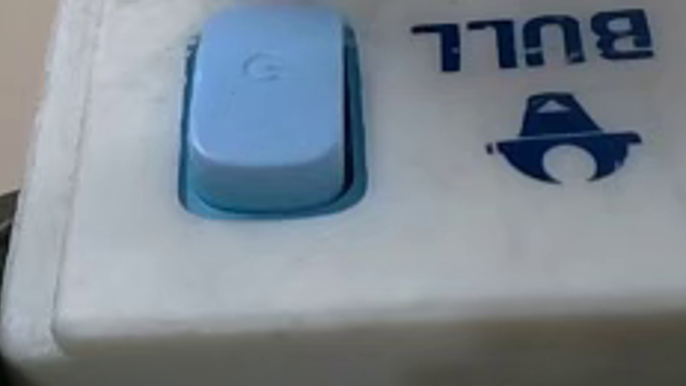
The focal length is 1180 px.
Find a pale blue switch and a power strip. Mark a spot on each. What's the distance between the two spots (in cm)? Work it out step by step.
Pale blue switch: at (265, 117), depth ≈ 7.5 cm
Power strip: at (426, 206), depth ≈ 7.4 cm
Offset across the image ≈ 1.2 cm
Depth offset = 7.5 - 7.4 = 0.1 cm
Total distance = sqrt(offset across the image^2 + depth offset^2) = sqrt(1.2^2 + 0.1^2) = 1.2 cm
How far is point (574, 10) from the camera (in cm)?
8.5
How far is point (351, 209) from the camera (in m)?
0.074
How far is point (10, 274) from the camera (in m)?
0.073
